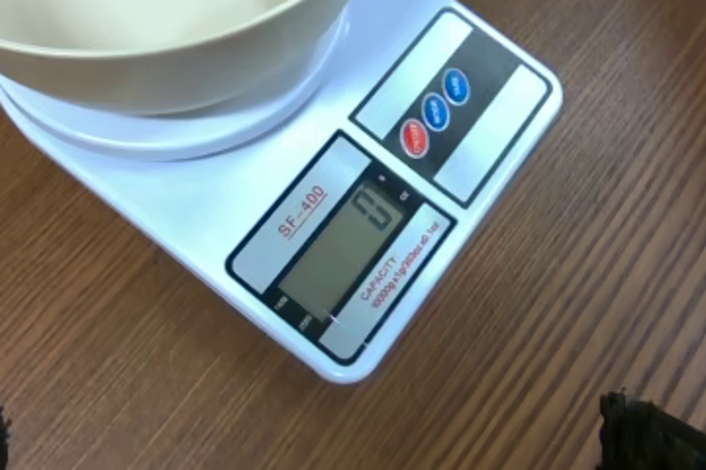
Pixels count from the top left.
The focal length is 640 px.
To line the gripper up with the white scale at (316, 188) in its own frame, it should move 0.1 centimeters right and 2.4 centimeters down.
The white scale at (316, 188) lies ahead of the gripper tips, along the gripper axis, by 13.9 centimeters.
